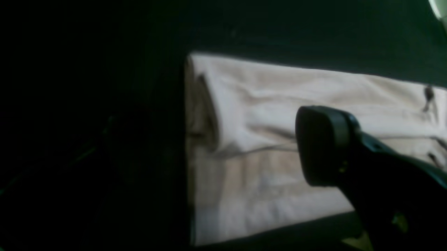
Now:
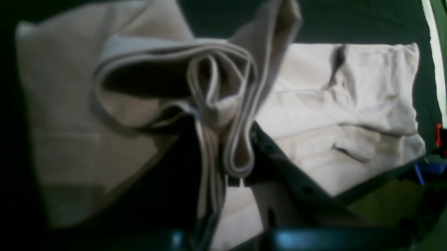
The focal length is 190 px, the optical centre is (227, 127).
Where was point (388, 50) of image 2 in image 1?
out of view
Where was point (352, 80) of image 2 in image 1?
[436, 110]
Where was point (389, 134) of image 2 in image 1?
out of view
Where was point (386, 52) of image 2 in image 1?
out of view
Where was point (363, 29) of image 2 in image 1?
[439, 79]
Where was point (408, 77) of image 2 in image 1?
out of view
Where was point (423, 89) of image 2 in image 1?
out of view
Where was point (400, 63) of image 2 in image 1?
out of view
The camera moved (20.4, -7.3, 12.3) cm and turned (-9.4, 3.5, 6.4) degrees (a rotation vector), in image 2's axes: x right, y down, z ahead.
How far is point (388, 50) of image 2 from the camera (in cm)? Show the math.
Same point in image 1: out of view, so can't triangulate
Estimated depth ≈ 26.7 cm
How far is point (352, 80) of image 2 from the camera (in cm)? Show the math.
Same point in image 1: (436, 110)
Lens distortion: too large to triangulate
Estimated depth ≈ 22.5 cm
